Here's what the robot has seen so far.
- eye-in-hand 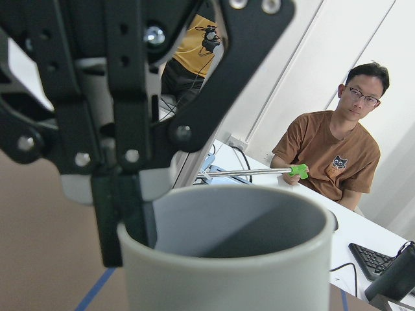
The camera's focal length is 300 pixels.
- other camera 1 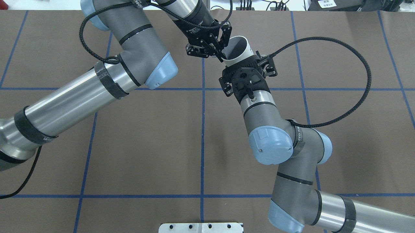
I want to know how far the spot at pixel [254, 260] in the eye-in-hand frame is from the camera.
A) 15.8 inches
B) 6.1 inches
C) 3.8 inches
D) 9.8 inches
C

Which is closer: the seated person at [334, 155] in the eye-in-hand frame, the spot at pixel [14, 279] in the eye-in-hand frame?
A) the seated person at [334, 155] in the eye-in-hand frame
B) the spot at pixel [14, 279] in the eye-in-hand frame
B

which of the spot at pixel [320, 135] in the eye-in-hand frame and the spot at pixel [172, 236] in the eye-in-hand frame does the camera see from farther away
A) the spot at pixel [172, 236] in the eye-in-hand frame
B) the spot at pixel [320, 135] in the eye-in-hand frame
B

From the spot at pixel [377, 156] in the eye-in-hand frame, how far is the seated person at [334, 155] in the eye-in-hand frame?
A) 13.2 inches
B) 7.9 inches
B

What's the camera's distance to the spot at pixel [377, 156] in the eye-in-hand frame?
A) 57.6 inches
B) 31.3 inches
A

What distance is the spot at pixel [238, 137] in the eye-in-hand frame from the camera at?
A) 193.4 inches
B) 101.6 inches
B

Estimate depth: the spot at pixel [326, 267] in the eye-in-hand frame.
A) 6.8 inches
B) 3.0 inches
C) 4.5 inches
C

